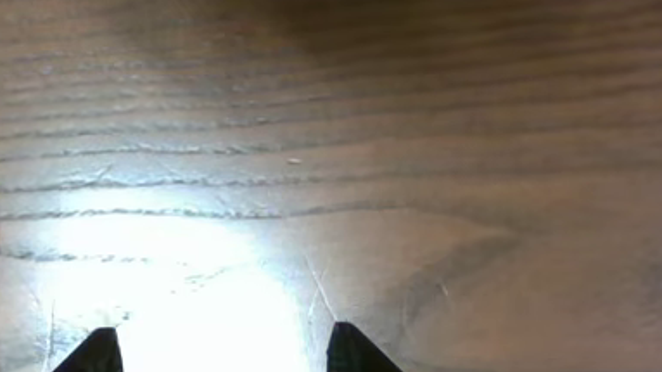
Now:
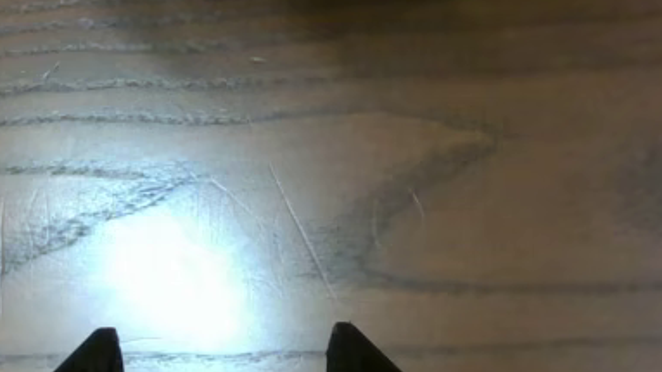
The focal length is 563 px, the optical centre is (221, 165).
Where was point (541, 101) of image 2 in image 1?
[562, 199]
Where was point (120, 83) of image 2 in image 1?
[167, 180]
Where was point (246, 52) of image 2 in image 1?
[284, 153]
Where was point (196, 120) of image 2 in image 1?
[237, 214]
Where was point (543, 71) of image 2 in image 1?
[563, 172]
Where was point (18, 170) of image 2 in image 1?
[70, 257]
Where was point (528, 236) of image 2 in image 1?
[554, 325]
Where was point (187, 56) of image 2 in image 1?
[230, 156]
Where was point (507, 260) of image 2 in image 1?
[534, 349]
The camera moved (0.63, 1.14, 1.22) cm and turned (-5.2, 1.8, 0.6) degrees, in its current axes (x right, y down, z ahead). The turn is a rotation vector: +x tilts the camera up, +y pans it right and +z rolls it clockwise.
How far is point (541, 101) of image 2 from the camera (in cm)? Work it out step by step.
Match in image 1: (562, 199)
Lens distortion: small
Corrected for the turn = (562, 199) rotated by (5.2, -1.8, -0.6) degrees = (538, 144)
Disparity in y = 144 - 101 = 43 px
Pixels from centre = 144 - 165 = -21 px
Depth = (focal length · move down - pixels from centre · move ahead) / disparity = (563 · 1.14 - (-21) · 1.22) / 43 = (641.82 - (-25.62)) / 43 = 667.44 / 43 = 15.5 cm
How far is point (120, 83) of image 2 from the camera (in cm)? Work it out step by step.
Match in image 1: (167, 180)
Lens distortion: small
Corrected for the turn = (167, 180) rotated by (5.2, -1.8, -0.6) degrees = (149, 129)
Disparity in y = 129 - 83 = 46 px
Pixels from centre = 129 - 165 = -36 px
Depth = (focal length · move down - pixels from centre · move ahead) / disparity = (563 · 1.14 - (-36) · 1.22) / 46 = (641.82 - (-43.92)) / 46 = 685.74 / 46 = 14.9 cm
